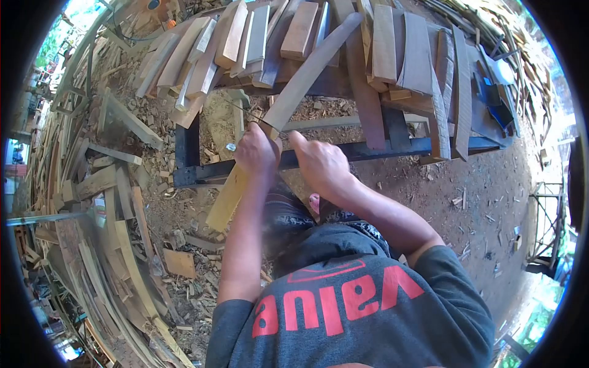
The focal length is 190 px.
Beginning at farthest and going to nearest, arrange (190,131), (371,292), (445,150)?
(190,131) → (445,150) → (371,292)

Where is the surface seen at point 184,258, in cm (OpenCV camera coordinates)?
(-78.2, 52.7, 110.2)

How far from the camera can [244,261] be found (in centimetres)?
29.7

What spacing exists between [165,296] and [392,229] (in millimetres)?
1776

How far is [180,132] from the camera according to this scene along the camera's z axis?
1.373 ft

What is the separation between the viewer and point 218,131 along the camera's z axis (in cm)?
108.7

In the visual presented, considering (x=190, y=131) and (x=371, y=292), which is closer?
(x=371, y=292)

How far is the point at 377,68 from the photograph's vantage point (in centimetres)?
28.6

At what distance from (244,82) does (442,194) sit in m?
1.296

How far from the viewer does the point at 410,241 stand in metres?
0.267

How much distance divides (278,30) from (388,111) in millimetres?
339

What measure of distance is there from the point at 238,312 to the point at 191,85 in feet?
1.399

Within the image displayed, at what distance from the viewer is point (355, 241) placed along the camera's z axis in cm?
37.7

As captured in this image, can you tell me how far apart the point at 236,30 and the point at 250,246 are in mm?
482

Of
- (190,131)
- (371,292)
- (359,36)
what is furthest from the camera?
(190,131)

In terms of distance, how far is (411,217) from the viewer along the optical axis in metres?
0.265

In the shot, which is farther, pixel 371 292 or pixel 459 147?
pixel 459 147

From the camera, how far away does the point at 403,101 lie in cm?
31.1

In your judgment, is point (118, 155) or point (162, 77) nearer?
point (162, 77)

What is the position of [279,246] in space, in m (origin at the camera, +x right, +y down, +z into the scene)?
(-0.043, 0.180, 0.525)

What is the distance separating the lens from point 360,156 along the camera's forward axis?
1.292 feet

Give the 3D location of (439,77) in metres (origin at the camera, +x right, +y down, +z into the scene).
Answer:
(0.402, -0.296, 0.343)

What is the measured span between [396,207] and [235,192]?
0.306m
